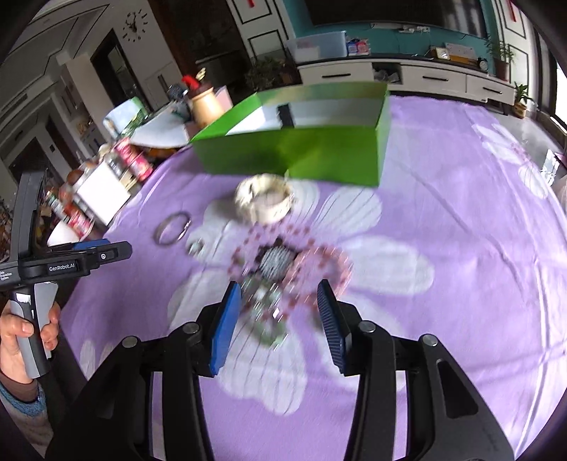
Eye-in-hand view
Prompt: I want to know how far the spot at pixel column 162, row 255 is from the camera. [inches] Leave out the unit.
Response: 10.1

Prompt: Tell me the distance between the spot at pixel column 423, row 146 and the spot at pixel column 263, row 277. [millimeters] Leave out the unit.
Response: 284

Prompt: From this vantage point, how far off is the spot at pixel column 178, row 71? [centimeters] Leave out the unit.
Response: 190.8

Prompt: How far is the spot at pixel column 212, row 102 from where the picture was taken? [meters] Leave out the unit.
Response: 0.409

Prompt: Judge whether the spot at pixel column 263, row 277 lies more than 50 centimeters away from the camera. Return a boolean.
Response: False

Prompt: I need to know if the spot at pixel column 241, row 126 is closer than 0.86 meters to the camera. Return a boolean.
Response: True

